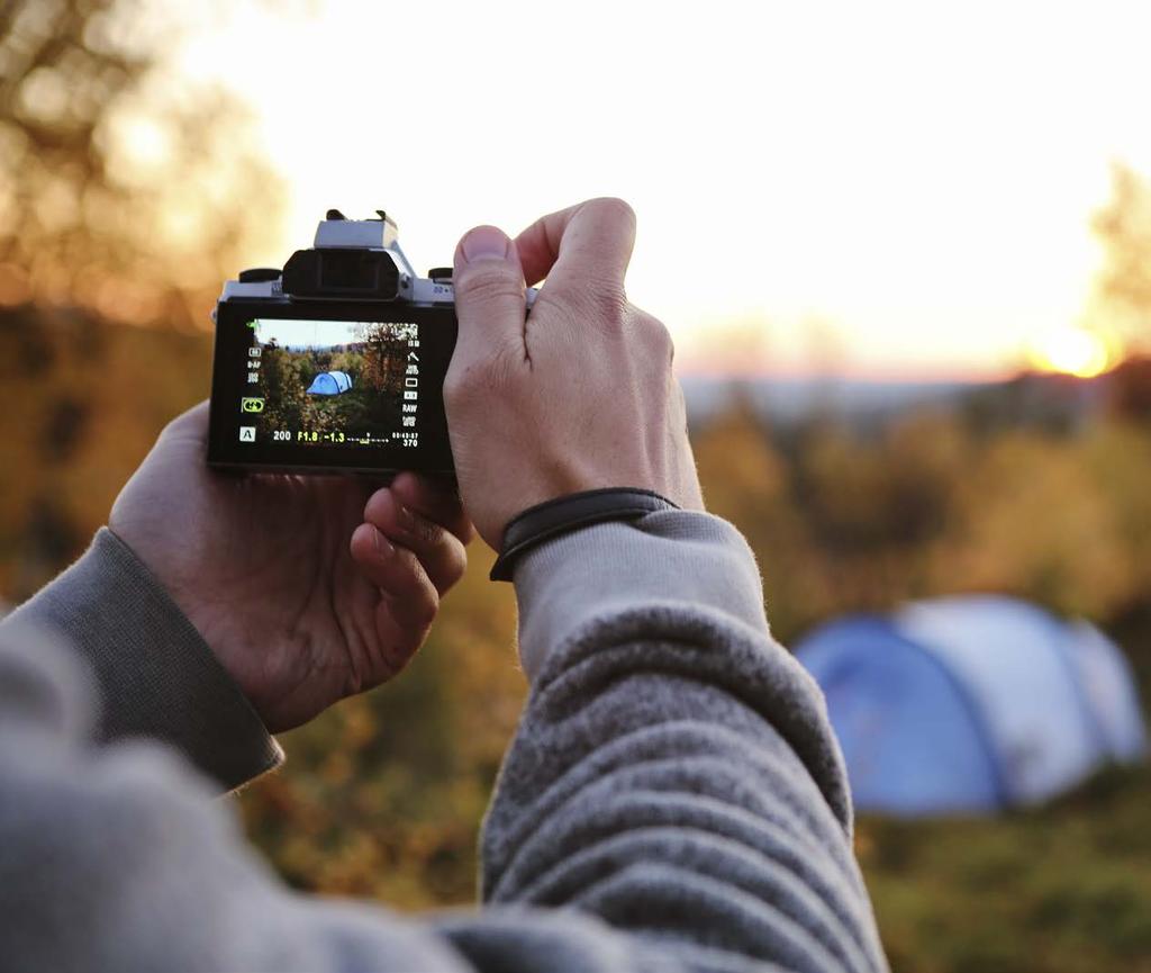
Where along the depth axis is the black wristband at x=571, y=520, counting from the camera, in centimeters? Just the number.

56.0

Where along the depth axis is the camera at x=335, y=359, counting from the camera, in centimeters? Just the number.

70.1

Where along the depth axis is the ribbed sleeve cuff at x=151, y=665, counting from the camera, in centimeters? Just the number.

64.7

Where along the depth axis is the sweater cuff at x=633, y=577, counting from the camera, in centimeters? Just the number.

51.9

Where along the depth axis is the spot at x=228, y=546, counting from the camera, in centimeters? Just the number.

70.8

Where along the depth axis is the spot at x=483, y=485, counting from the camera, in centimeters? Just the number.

60.5

